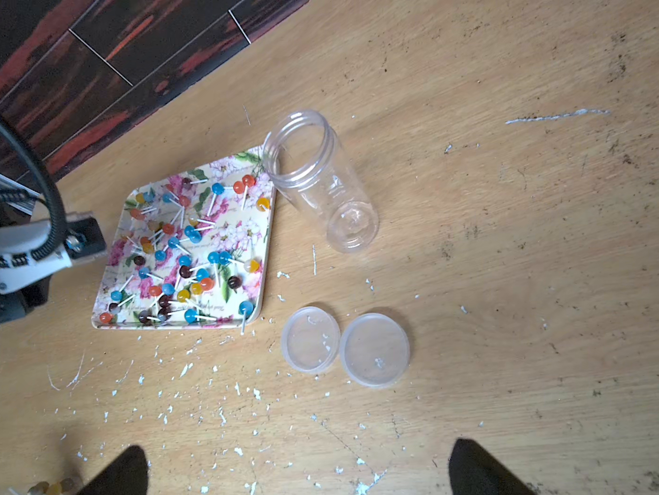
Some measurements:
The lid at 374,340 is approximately 2 inches in width.
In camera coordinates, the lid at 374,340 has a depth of 10 inches.
